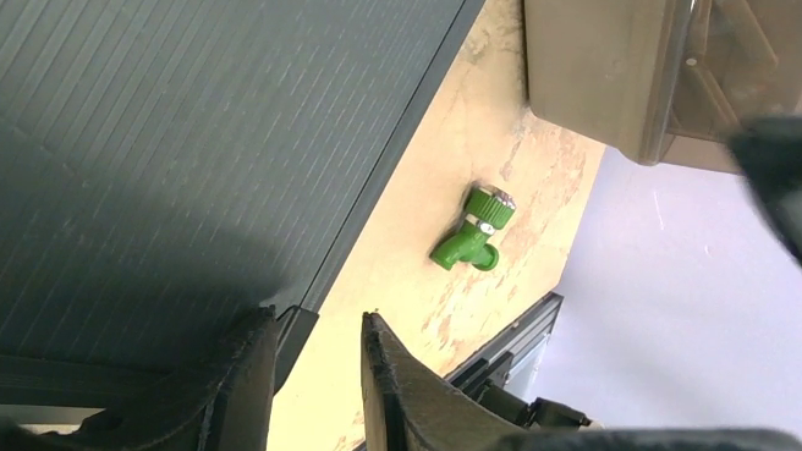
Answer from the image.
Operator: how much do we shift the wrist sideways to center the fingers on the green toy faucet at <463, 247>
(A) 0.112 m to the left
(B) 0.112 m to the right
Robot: B
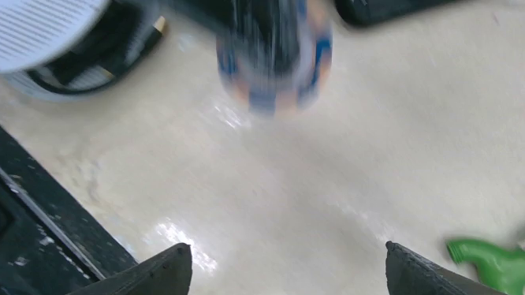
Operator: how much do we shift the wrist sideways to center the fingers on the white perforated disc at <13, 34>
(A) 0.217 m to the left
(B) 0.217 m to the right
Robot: A
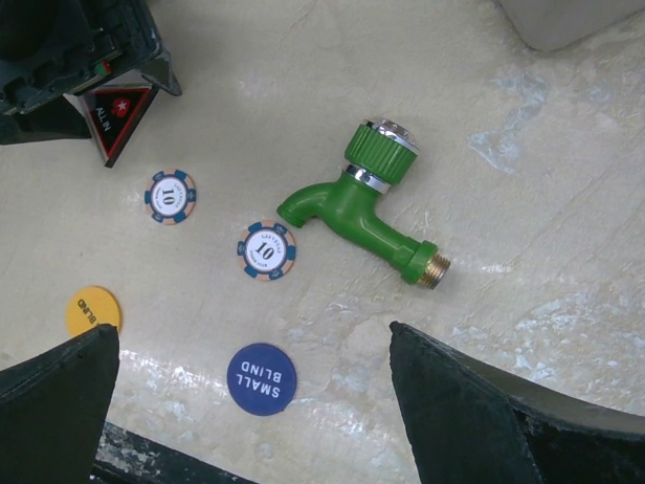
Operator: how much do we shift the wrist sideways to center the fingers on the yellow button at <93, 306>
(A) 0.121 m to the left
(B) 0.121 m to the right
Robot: A
